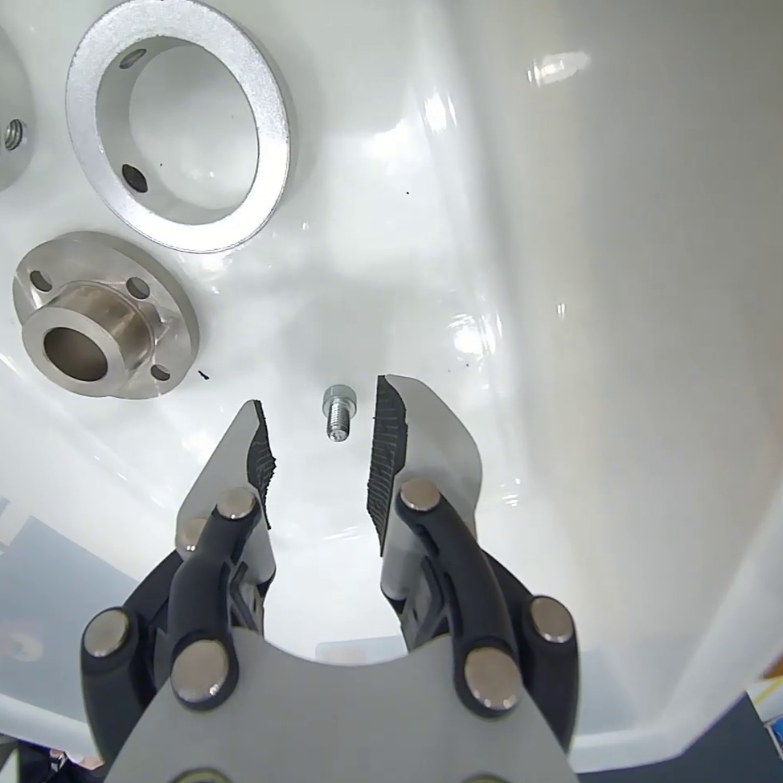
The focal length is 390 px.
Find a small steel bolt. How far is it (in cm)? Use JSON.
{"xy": [338, 412], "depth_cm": 13.8}
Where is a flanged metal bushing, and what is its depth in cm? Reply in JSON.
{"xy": [104, 322], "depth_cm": 10.4}
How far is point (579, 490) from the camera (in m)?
0.171
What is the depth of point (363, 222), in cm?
10.6
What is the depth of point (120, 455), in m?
0.173
